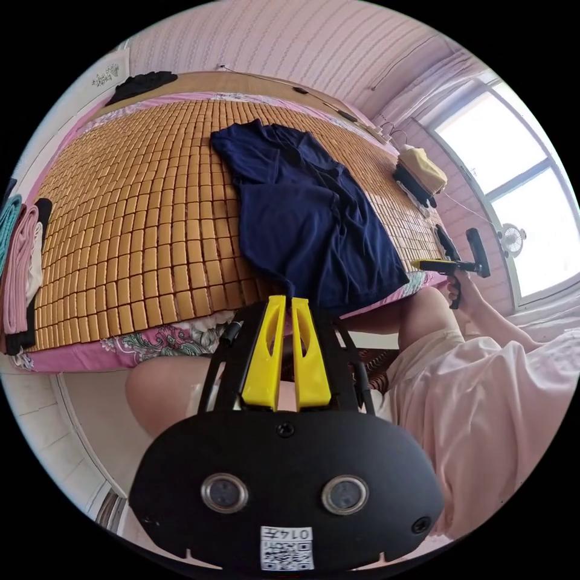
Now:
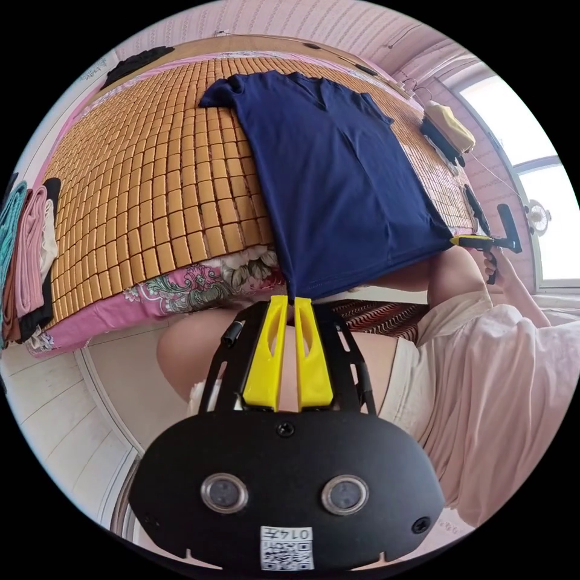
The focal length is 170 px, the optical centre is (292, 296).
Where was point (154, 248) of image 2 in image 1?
[129, 305]
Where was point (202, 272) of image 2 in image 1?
[172, 332]
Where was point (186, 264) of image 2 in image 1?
[158, 324]
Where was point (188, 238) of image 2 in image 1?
[161, 299]
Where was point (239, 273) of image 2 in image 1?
[207, 335]
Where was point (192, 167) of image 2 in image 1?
[168, 225]
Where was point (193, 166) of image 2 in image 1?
[169, 224]
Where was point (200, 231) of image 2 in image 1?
[172, 294]
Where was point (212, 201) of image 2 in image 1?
[185, 264]
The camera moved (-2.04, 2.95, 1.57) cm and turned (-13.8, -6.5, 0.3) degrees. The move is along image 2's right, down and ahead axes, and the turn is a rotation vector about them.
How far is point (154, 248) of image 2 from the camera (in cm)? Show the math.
Same point in image 1: (129, 305)
Lens distortion: too large to triangulate
Estimated depth ≈ 16.2 cm
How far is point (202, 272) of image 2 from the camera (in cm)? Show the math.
Same point in image 1: (172, 332)
Lens distortion: too large to triangulate
Estimated depth ≈ 19.0 cm
